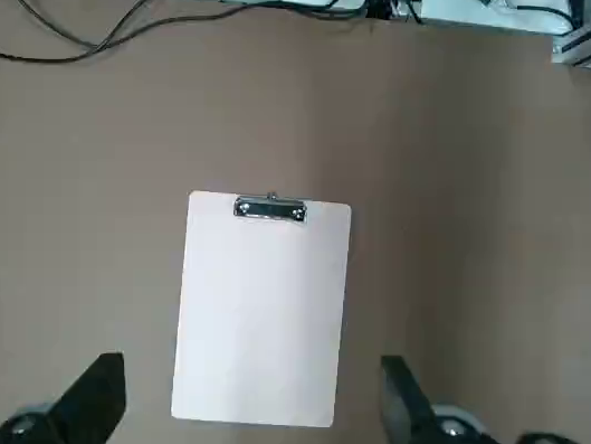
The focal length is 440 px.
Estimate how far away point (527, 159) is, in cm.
61.5
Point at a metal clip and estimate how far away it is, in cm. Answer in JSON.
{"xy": [274, 208], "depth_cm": 59.0}
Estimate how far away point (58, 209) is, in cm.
58.3
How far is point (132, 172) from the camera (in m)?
0.589
